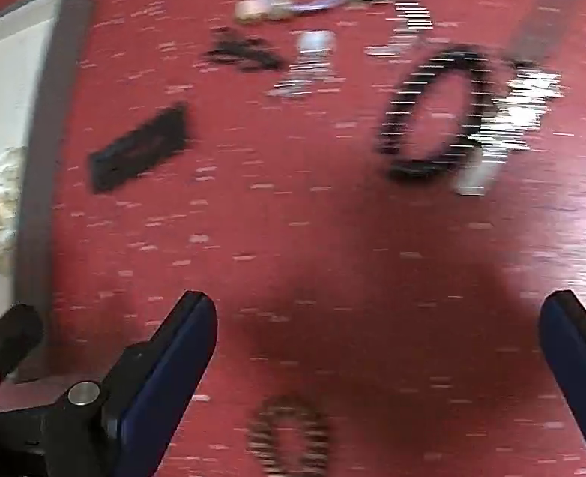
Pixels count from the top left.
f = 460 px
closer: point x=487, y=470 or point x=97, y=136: point x=487, y=470
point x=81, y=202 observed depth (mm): 279
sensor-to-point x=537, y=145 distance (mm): 160
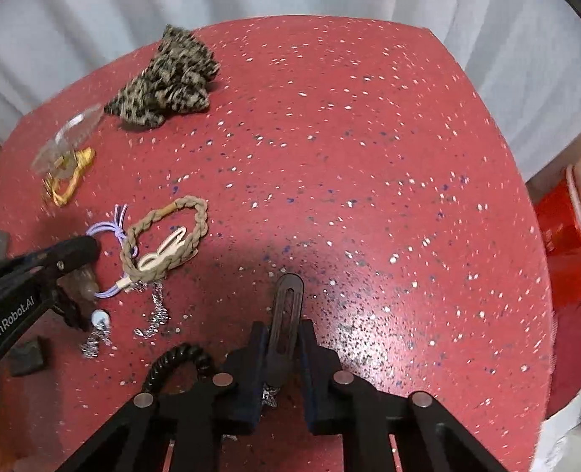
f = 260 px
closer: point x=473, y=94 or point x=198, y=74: point x=198, y=74
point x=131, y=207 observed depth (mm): 153
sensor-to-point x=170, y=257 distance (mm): 128
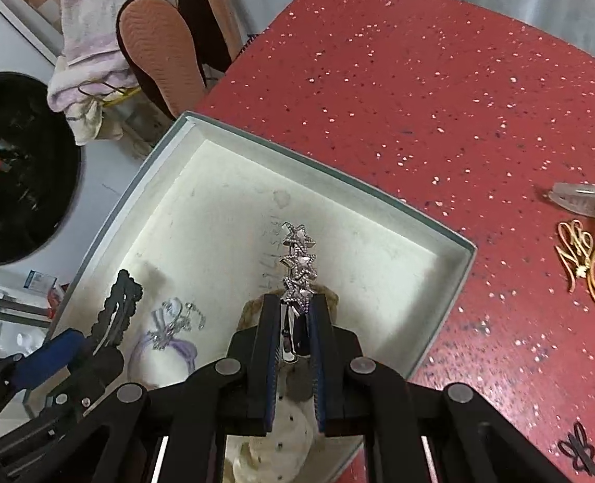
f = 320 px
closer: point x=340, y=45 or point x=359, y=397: point x=359, y=397
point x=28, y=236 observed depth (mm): 632
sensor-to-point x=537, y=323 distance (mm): 143
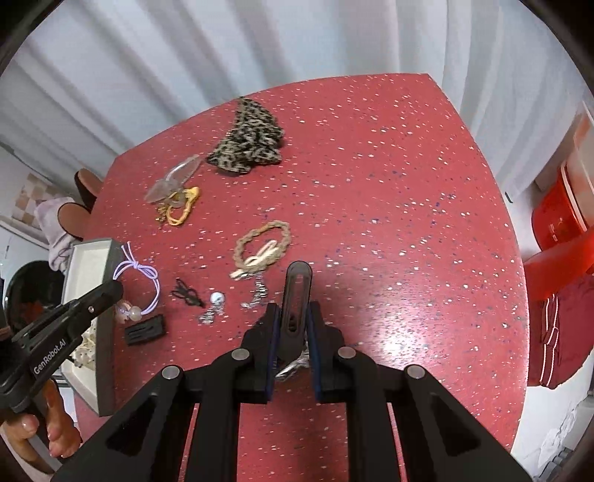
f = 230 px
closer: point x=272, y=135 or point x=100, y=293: point x=100, y=293
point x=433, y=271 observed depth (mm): 173
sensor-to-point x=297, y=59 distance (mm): 292
